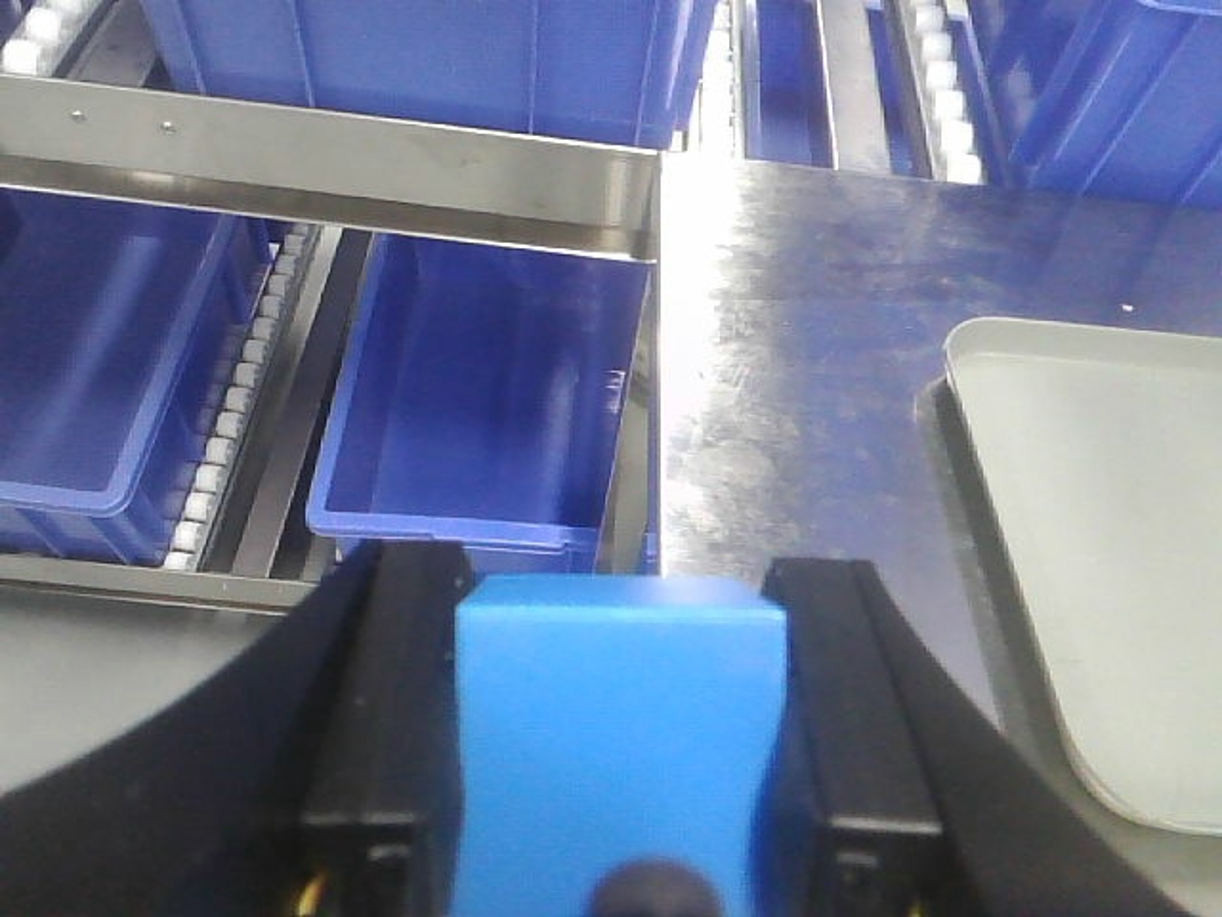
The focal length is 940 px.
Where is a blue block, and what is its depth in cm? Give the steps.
Pixel: (621, 698)
Edges: (460, 744), (771, 751)
Apparent size = sqrt((771 - 460)**2 + (751 - 744)**2) = 311 px
Physical size ~ 3.0 cm
Distance = focal length * physical size / apparent size = 940 * 3.0 / 311 = 9.1 cm
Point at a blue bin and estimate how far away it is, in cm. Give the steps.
Pixel: (604, 71)
Edges: (170, 74), (697, 74)
Apparent size = 697 - 170 = 527 px
Physical size ~ 32.0 cm
Distance = focal length * physical size / apparent size = 940 * 32.0 / 527 = 57.1 cm
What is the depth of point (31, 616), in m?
1.131
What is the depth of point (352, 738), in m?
0.082
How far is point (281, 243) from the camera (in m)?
1.353
